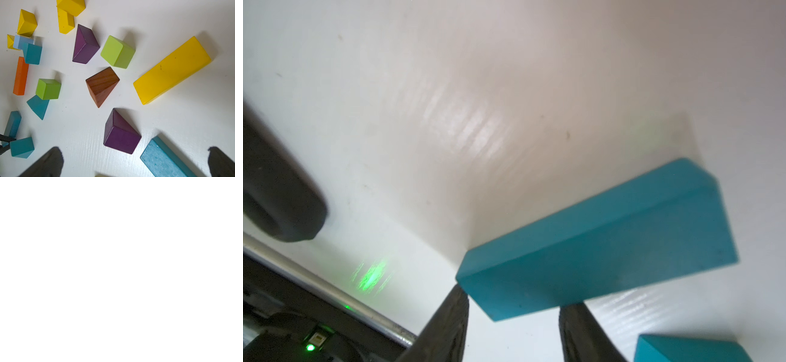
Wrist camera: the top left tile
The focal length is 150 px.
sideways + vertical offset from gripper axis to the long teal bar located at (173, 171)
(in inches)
2 inches to the right / 3 inches down
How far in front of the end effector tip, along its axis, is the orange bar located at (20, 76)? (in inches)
10 inches
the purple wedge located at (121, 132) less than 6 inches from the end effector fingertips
yep
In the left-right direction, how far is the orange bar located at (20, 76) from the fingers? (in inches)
11 inches to the left
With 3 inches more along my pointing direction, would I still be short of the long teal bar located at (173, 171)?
nope
